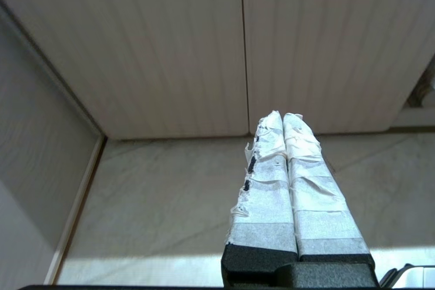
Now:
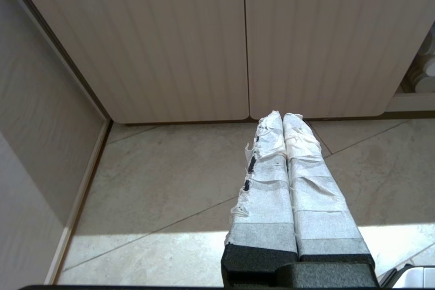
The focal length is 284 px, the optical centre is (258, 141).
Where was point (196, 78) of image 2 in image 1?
[193, 95]
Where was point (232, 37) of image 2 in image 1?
[231, 54]
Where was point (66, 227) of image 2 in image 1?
[57, 252]
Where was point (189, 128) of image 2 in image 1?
[187, 144]
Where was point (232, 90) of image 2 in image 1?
[231, 107]
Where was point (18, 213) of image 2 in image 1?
[4, 242]
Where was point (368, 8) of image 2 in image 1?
[375, 25]
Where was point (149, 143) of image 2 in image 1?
[145, 159]
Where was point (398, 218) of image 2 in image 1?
[404, 241]
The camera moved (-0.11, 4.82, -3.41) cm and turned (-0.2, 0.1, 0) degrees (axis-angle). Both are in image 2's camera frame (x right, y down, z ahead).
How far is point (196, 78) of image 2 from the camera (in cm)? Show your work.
Match in image 1: (193, 95)
Lens distortion: small
Without the rotation = (193, 95) rotated by (0.2, -0.1, 0) degrees = (192, 94)
Disparity in y = 94 - 78 = 16 px
Pixels from centre = 94 - 141 = -47 px
Depth = (focal length * move down - pixels from centre * move ahead) / disparity = (284 * 4.82 - (-47) * (-3.41)) / 16 = (1368.88 - 160.27) / 16 = 1208.61 / 16 = 75.5 cm
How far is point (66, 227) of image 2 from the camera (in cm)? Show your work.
Match in image 1: (57, 252)
Lens distortion: small
Without the rotation = (57, 252) rotated by (0.2, -0.1, 0) degrees = (57, 251)
Disparity in y = 251 - 227 = 24 px
Pixels from centre = 251 - 141 = 110 px
Depth = (focal length * move down - pixels from centre * move ahead) / disparity = (284 * 4.82 - 110 * (-3.41)) / 24 = (1368.88 - (-375.1)) / 24 = 1743.98 / 24 = 72.7 cm
